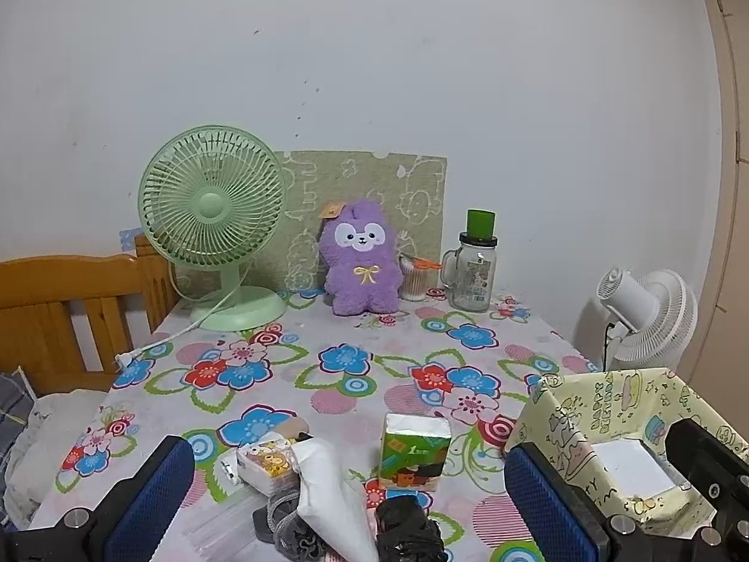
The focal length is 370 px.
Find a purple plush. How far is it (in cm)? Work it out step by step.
Location: (359, 252)
Edges: (327, 264), (395, 253)
Span in pixels = sqrt((395 - 327)^2 + (264 - 253)^2) = 69 px
True span ≈ 12.7 cm
Distance from the camera = focal length * true span / span in pixels = 370 * 12.7 / 69 = 68.1 cm
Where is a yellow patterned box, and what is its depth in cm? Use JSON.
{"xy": [598, 427], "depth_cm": 31.6}
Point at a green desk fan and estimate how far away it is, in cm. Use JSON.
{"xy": [213, 189], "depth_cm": 46.4}
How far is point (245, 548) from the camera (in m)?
0.251
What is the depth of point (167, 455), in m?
0.091
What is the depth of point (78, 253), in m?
0.675
